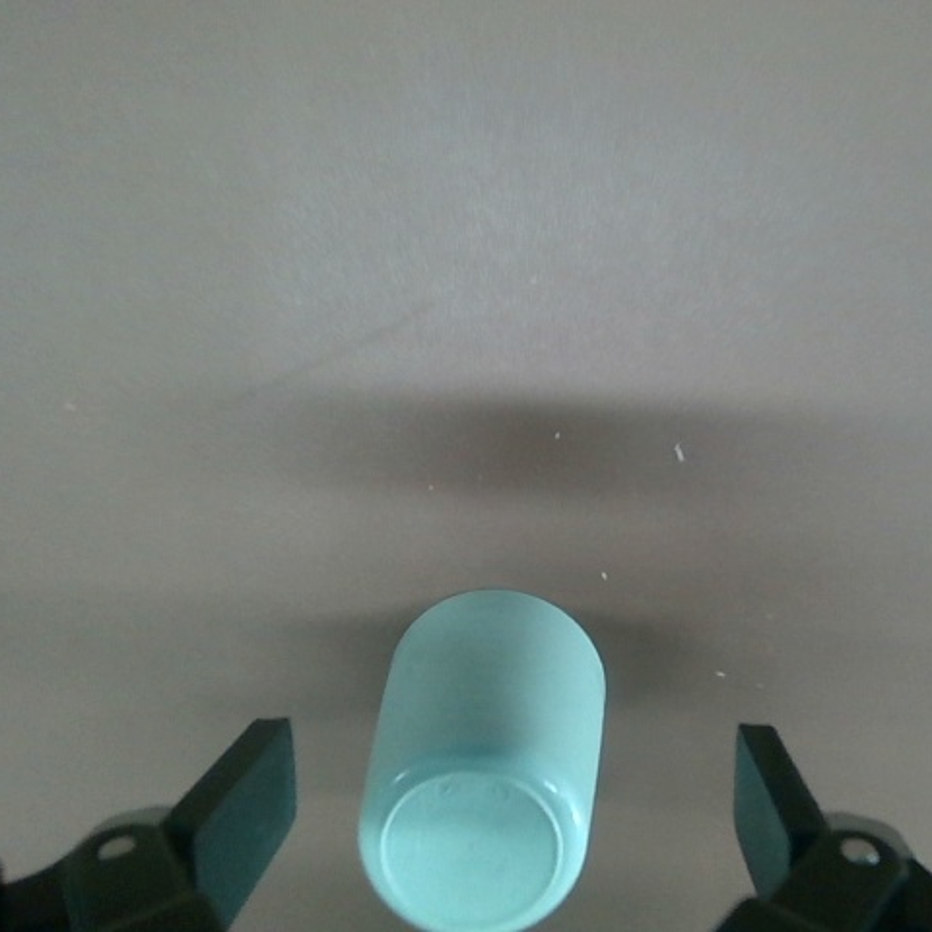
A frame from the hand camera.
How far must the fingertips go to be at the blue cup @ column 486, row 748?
0.016m
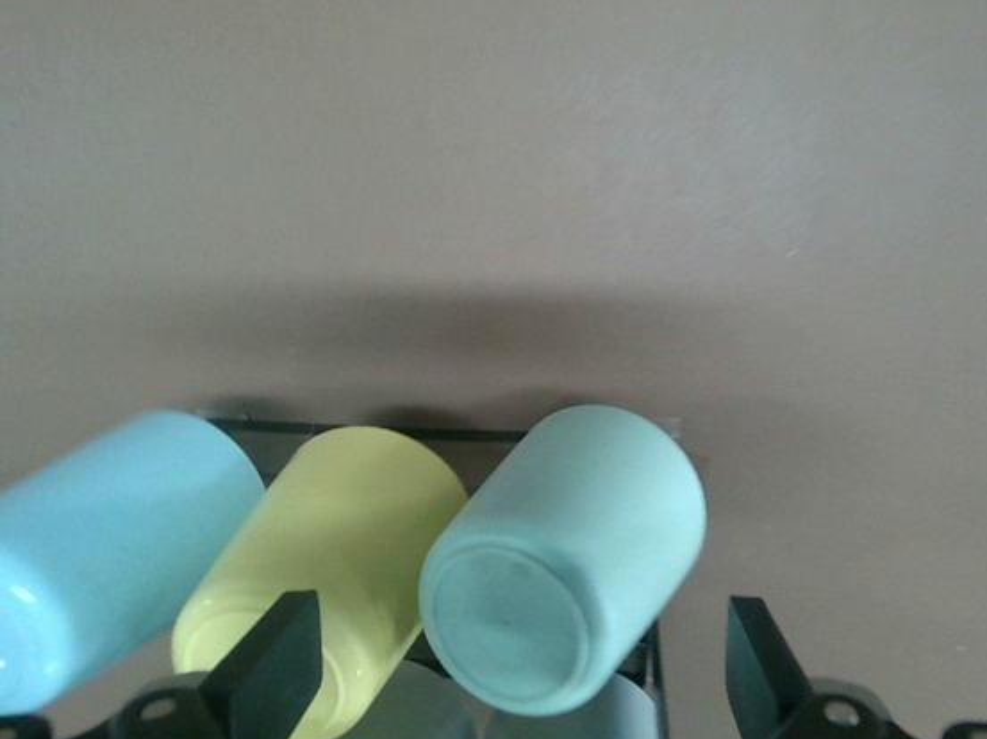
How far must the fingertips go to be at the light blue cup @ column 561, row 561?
0.018m
